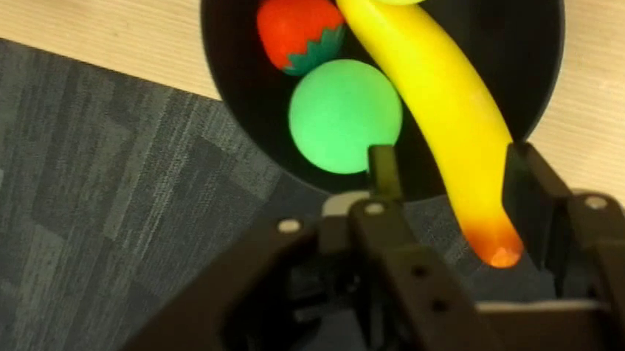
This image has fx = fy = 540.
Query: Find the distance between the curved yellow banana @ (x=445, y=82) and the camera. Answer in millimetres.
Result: ~242 mm
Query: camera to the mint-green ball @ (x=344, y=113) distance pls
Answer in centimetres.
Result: ~27.2 cm
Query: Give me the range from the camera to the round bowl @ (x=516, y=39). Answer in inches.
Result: ~10.4 in
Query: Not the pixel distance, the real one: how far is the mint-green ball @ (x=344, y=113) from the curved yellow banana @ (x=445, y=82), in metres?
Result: ~0.055 m
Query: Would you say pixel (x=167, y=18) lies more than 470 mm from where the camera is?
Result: no
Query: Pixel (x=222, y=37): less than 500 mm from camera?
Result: yes
